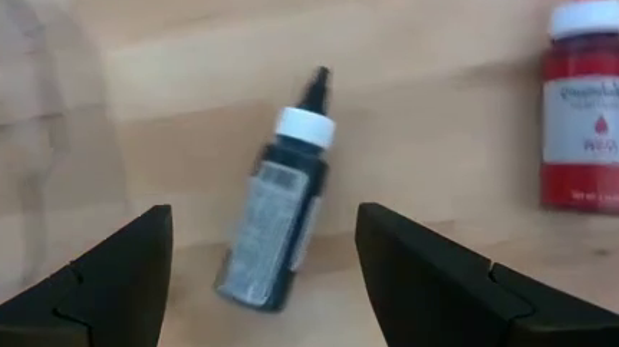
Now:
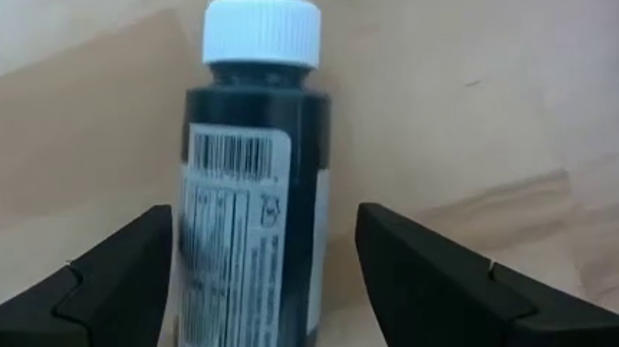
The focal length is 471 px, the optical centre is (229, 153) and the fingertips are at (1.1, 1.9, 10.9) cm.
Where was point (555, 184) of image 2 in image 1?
[445, 226]
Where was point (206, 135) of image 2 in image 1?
[269, 166]
